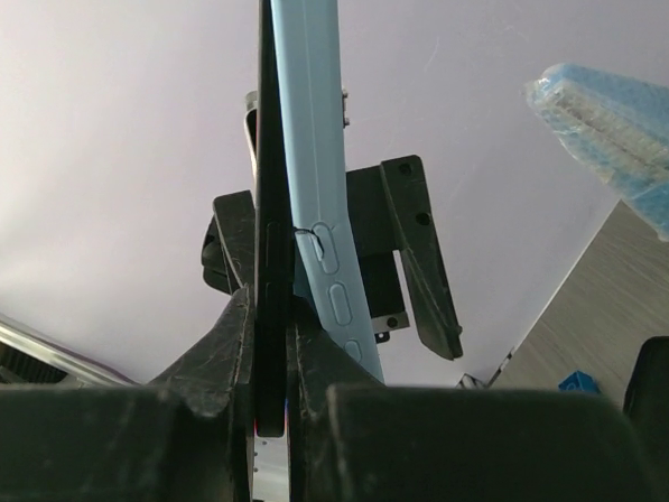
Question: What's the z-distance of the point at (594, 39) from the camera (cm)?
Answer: roughly 68.4 cm

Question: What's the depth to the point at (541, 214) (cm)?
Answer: roughly 75.5 cm

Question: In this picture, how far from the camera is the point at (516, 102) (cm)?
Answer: roughly 70.8 cm

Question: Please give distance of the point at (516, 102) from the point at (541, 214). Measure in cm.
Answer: roughly 17.0 cm

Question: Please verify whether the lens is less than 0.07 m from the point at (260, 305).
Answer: no

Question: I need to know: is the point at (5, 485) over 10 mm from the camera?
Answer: yes

